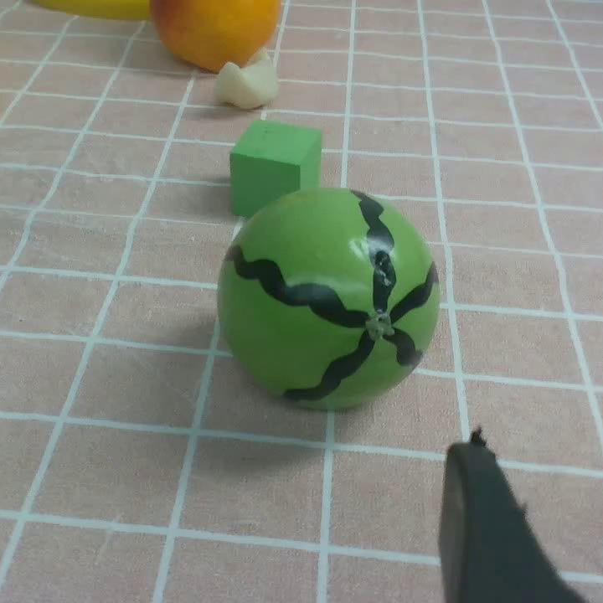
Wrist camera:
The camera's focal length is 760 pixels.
Q1. width check, the watermelon ball vs 100 millimeters: is it wider
Return JSON.
A1. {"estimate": false}

Q2. The watermelon ball is how far from the camera, in mm? A rough figure will do. Return JSON.
A2. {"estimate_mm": 225}

